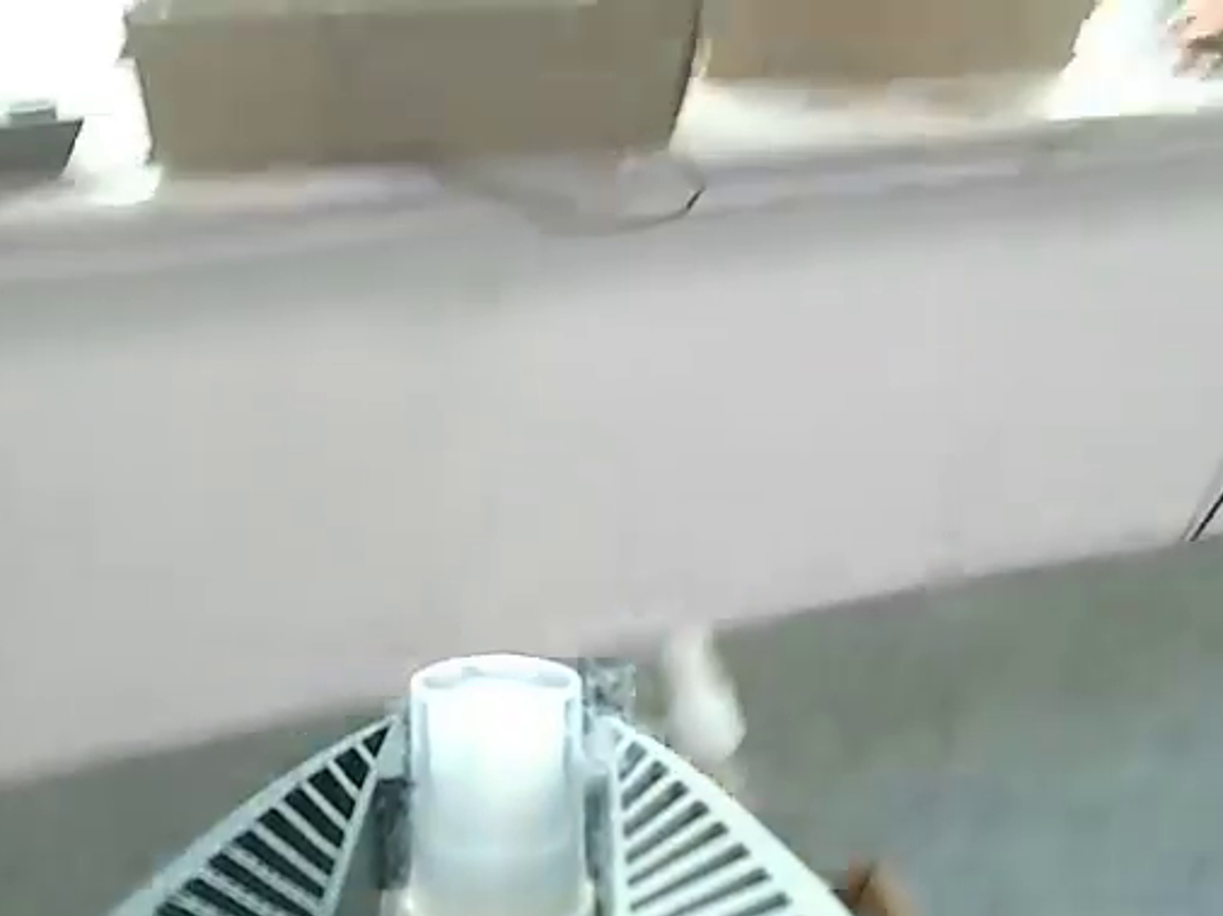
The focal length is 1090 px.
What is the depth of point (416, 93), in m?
0.362
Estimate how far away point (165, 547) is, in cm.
48.4
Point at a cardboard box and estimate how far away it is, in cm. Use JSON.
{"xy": [293, 83], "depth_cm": 35.5}
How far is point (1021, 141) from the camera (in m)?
0.468
